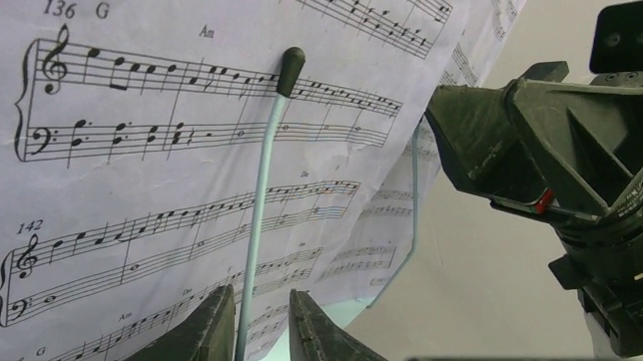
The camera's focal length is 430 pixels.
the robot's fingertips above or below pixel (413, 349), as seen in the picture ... above
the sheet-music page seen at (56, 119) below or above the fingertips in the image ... above
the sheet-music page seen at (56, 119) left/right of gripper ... left
